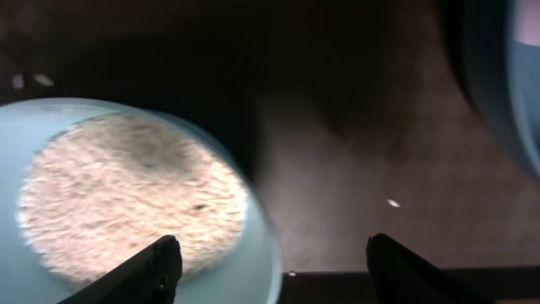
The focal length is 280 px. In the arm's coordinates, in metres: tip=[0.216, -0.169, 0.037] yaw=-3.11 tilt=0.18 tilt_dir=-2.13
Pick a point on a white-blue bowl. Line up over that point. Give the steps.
White-blue bowl: pixel (245, 281)
Spot straight below the gripper: (261, 192)
Error right in the image ≈ -0.009 m
Error up in the image ≈ -0.028 m
Image right, in the arm's axes = (cos(yaw), sin(yaw)) = (cos(-3.11), sin(-3.11)) = (-1.000, -0.032)
Image up, in the arm's axes = (-sin(yaw), cos(yaw)) = (0.032, -1.000)
Move = error right × image right + error up × image up = -0.009 × (-1.000, -0.032) + (-0.028) × (0.032, -1.000) = (0.008, 0.028) m
New position = tip + move = (0.216, -0.169) + (0.008, 0.028) = (0.224, -0.141) m
Length of the move = √(0.008² + 0.028²) = 0.029 m
Lined up before the move (within 0.02 m)? 0.029 ≥ 0.02, so no
